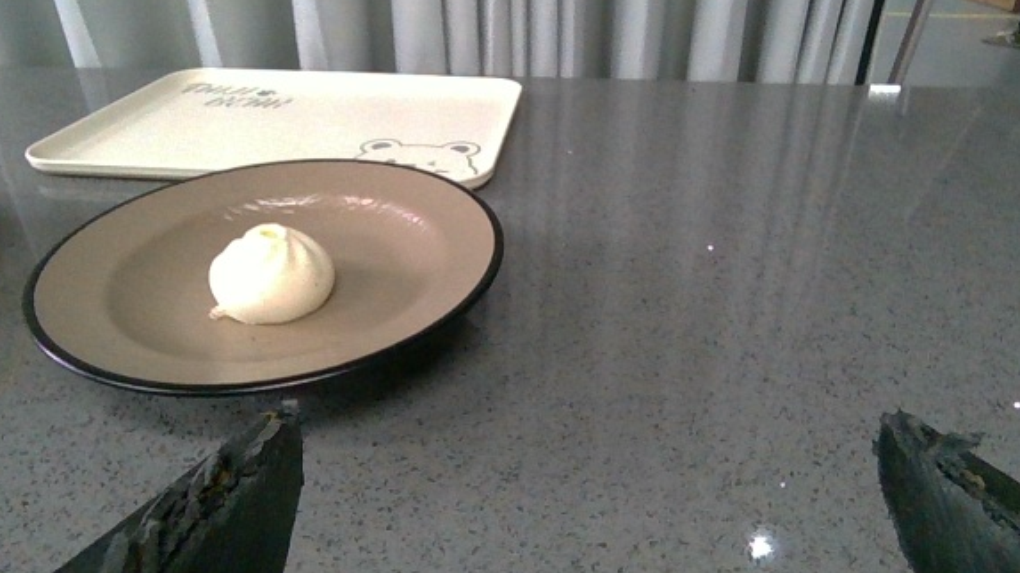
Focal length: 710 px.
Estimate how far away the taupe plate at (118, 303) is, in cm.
32.1
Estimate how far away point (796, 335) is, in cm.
37.2
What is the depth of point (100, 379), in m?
0.266
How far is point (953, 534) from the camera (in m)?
0.084
